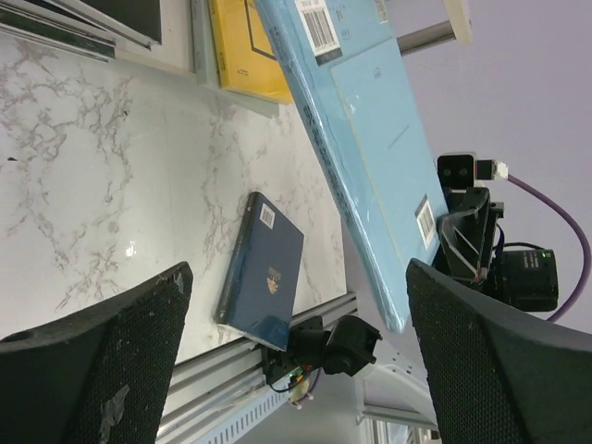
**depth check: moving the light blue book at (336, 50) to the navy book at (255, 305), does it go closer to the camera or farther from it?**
farther

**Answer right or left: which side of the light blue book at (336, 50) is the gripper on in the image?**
left

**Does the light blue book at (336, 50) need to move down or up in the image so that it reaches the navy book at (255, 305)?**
down

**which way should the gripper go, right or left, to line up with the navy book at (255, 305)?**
left

